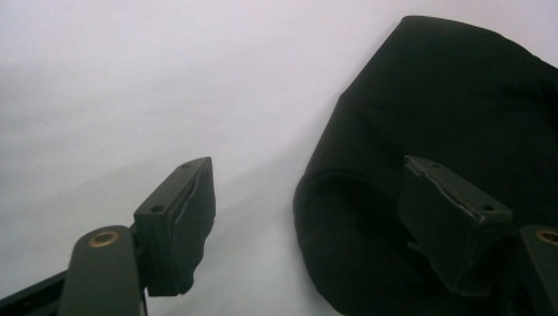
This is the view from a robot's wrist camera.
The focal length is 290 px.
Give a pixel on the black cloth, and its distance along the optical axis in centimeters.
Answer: <449, 111>, 19.5 centimeters
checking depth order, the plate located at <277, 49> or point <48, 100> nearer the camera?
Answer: I don't see any plate in this image.
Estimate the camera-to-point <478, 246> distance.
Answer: Somewhere near 6.5 centimeters.
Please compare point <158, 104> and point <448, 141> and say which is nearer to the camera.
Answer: Point <158, 104>, I think.
